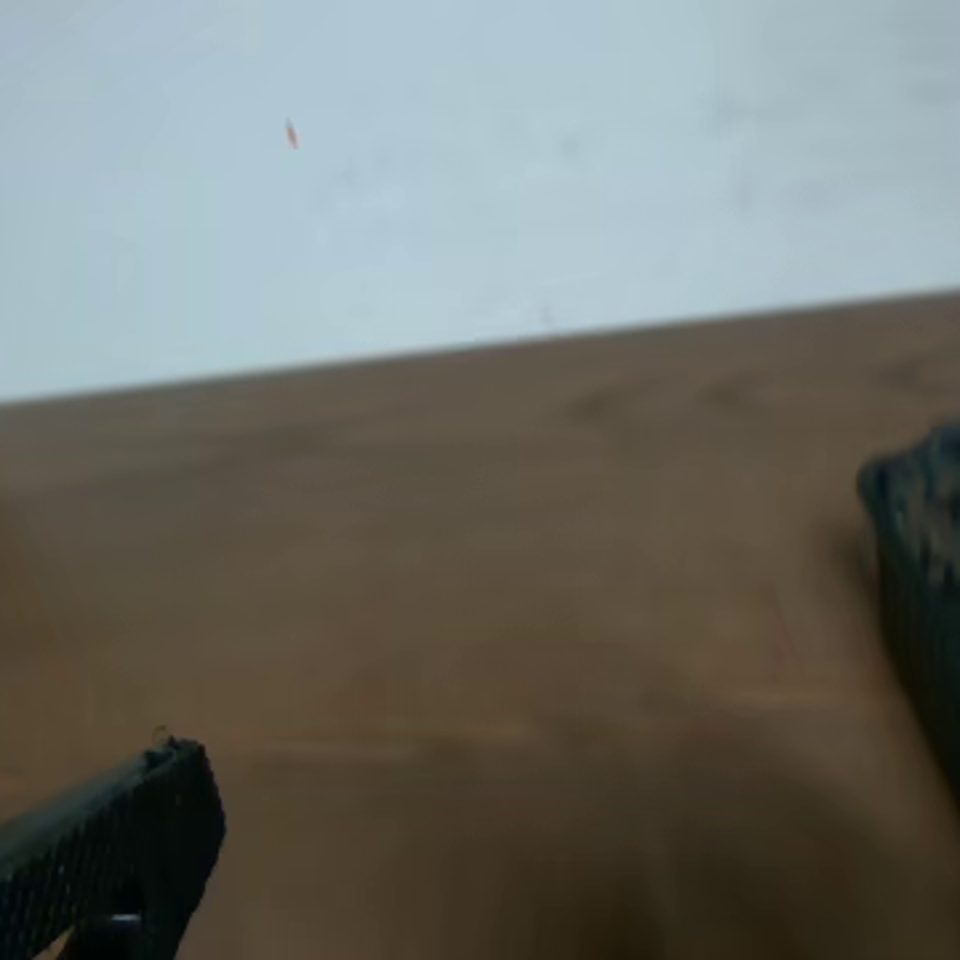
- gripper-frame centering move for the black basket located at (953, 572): right by 15 cm; down by 14 cm
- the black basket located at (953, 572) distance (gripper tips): 33 cm
